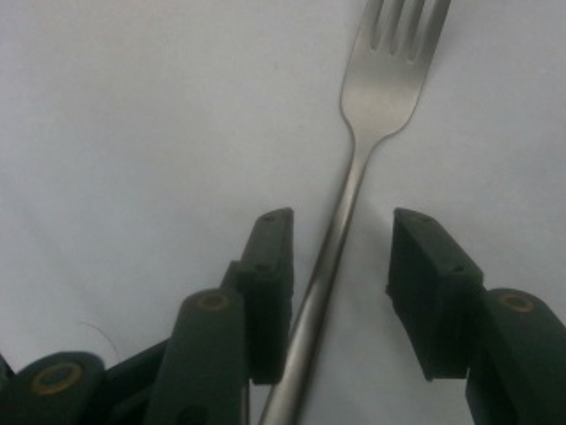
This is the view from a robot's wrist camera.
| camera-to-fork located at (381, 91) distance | 116 mm. |
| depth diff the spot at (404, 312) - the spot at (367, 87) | -30 mm. |
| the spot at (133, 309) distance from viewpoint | 129 mm. |
